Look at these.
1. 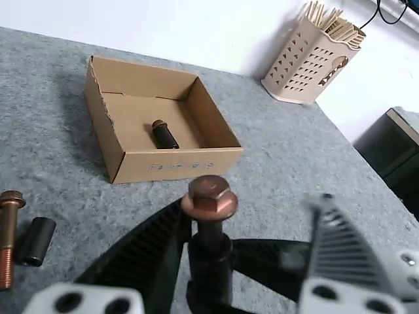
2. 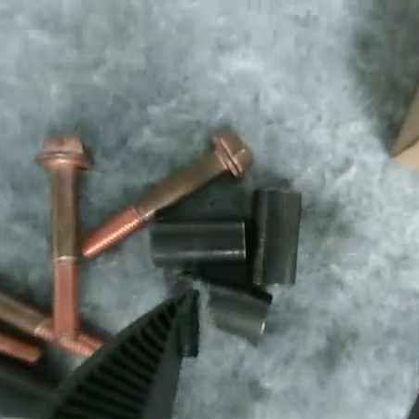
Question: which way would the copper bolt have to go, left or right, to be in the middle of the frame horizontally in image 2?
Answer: Right

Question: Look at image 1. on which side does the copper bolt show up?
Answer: Left

